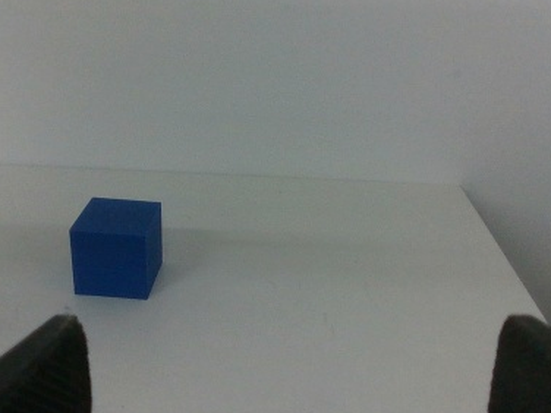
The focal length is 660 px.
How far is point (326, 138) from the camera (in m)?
0.64
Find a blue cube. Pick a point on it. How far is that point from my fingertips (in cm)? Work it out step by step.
Where the fingertips would meet: at (287, 371), depth ≈ 11.9 cm
Blue cube: at (116, 248), depth ≈ 43.5 cm
Ahead = object depth - fingertip depth = 43.5 - 11.9 = 31.6 cm
Right of the fingertips ≈ -9.3 cm
Down from the fingertips ≈ 0.5 cm
Straight-line distance = √(ahead² + right² + down²) = √(31.6² + (-9.3)² + 0.5²) = 32.9 cm
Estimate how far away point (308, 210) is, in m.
0.59
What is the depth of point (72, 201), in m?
0.59
